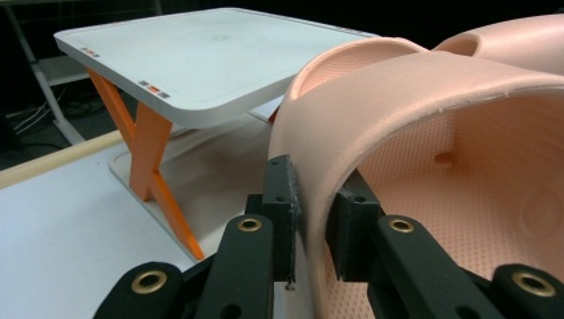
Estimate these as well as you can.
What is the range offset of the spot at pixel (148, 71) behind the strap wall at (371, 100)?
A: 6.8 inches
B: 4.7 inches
B
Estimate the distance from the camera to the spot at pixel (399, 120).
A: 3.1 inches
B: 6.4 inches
A
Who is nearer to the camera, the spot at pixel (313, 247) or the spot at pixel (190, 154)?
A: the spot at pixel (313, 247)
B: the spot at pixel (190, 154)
A
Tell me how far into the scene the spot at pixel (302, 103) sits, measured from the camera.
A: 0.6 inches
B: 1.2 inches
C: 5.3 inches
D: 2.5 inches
C
